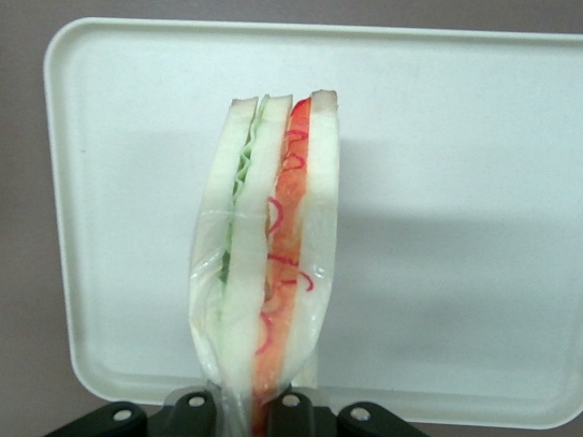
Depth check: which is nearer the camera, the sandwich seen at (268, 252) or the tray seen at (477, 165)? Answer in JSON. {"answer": "sandwich"}
